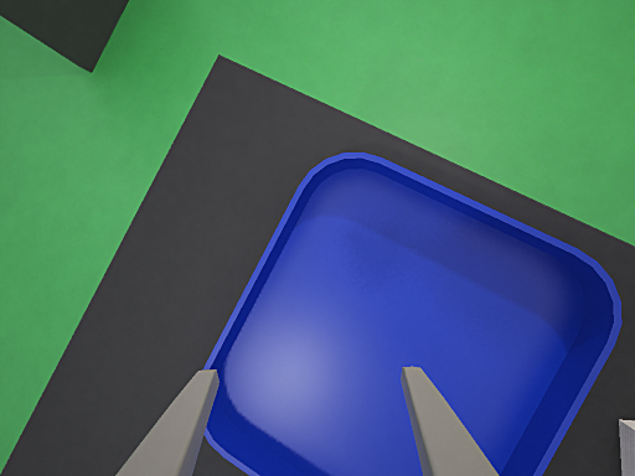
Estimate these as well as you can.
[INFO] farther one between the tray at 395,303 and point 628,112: Point 628,112.
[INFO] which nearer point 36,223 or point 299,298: Point 299,298.
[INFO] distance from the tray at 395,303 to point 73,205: 1.48 m.
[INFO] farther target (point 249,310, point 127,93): Point 127,93.
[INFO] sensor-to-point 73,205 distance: 1.32 m.
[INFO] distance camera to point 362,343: 0.27 m.
